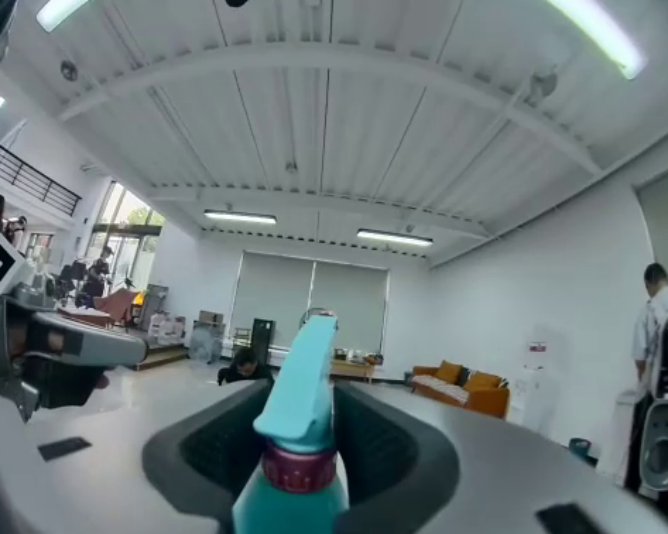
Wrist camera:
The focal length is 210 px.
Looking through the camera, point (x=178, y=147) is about 1.94 m away.
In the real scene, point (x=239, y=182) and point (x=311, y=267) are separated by 2.46 m, point to point.
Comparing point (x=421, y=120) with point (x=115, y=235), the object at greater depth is point (x=115, y=235).
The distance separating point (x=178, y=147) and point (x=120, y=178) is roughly 1.19 m.
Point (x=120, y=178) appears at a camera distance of 2.04 m.
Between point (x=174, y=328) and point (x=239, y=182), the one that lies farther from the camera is point (x=174, y=328).
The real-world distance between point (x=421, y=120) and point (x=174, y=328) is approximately 5.16 m.
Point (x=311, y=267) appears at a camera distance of 4.67 m.
